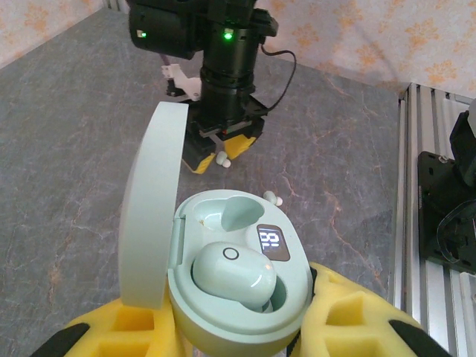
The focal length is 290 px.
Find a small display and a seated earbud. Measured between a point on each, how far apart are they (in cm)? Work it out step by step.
Small display: at (273, 245), depth ≈ 8.8 cm
Seated earbud: at (232, 271), depth ≈ 7.0 cm
Difference across the image ≈ 1.2 cm
Depth difference = 8.8 - 7.0 = 1.8 cm
Total distance = √(difference across the image² + depth difference²) = √(1.2² + 1.8²) = 2.2 cm
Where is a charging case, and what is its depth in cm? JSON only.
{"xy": [161, 241], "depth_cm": 6.1}
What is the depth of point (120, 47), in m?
0.60
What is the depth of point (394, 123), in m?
0.53
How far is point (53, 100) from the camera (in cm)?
48.6
